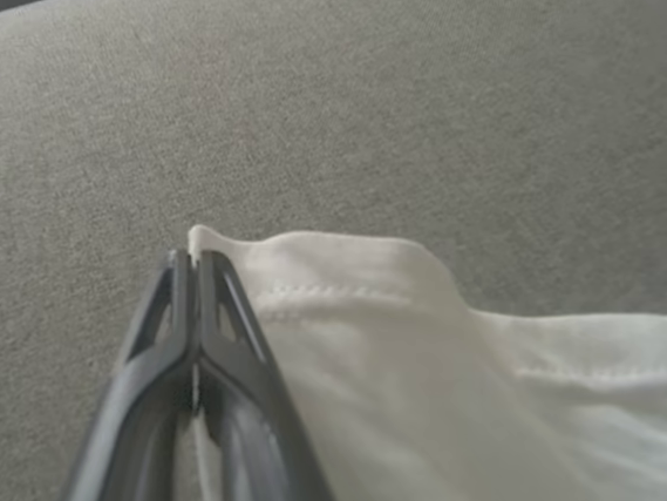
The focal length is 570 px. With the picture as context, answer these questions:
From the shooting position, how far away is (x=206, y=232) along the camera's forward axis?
5.18 inches

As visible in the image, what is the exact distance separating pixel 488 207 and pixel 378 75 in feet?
0.172

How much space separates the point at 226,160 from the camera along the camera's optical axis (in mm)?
149

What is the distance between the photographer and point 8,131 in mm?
148

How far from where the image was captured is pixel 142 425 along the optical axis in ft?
0.217

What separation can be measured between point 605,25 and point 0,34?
19.9 centimetres

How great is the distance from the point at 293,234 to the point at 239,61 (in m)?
0.077

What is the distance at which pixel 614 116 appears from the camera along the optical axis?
17.1 centimetres

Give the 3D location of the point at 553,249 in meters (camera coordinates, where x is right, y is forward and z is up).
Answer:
(0.048, 0.145, 0.001)

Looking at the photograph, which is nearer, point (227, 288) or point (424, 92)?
point (227, 288)

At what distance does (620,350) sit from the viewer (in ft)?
0.415

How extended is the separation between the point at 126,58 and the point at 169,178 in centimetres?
5.7

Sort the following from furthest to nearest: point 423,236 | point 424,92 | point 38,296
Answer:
1. point 424,92
2. point 423,236
3. point 38,296

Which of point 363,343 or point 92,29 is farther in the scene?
point 92,29

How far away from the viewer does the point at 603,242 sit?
148 millimetres

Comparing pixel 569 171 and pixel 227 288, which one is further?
pixel 569 171

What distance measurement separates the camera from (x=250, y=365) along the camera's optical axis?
0.248 ft

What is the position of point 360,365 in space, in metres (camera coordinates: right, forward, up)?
(0.004, 0.106, -0.020)

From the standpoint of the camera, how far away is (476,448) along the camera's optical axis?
0.355 ft

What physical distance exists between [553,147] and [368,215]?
54 mm

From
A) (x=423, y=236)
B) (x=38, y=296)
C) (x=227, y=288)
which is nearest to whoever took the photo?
(x=227, y=288)

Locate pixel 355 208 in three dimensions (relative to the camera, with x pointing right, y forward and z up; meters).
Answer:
(0.005, 0.144, 0.010)

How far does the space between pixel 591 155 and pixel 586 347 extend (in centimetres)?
5.8
